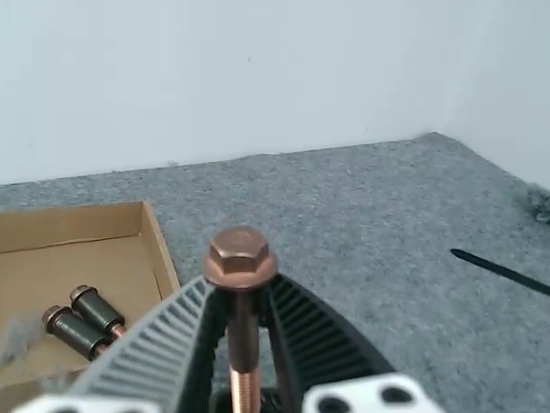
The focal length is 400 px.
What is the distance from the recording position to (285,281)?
11.5cm

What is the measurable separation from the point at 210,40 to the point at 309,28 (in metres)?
0.141

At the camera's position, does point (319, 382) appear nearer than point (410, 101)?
Yes

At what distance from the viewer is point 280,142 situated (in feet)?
2.125

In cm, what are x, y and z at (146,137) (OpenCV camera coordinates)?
(-17.2, -9.2, 53.9)

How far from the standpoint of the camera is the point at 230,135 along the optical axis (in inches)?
23.45

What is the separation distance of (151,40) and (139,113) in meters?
0.092

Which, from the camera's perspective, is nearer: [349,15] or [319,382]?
[319,382]

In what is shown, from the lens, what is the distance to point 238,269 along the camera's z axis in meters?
0.114

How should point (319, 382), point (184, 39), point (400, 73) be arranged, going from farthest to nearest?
1. point (400, 73)
2. point (184, 39)
3. point (319, 382)

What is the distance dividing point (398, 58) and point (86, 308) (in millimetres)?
574

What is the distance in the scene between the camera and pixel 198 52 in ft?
1.642

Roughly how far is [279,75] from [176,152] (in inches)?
7.19

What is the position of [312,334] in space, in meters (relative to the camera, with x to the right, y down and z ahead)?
(0.009, 0.029, 0.092)

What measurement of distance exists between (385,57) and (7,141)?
0.537m

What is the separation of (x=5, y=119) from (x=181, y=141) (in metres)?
0.205

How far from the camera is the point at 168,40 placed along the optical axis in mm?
477

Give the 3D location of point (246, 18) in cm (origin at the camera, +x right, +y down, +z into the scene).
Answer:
(-3.5, -23.2, 50.1)

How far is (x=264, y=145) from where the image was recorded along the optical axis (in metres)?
0.638

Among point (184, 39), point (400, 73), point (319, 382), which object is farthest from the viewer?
point (400, 73)

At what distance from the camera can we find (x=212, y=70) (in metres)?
0.523

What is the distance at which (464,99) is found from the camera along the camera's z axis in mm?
766

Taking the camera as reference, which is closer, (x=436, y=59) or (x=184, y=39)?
(x=184, y=39)
